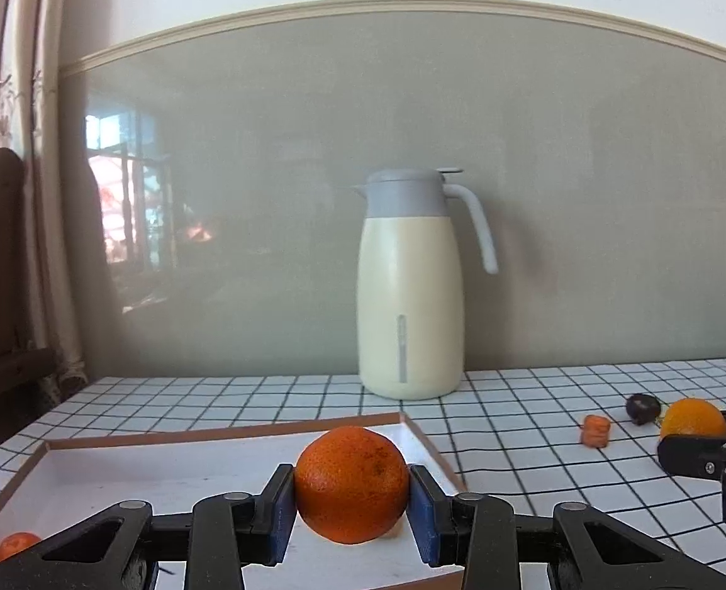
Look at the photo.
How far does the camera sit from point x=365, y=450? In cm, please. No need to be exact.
13cm.

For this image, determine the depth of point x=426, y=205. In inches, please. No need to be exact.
21in.

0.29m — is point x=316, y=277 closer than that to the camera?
No.

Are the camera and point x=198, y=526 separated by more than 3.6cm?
Yes.

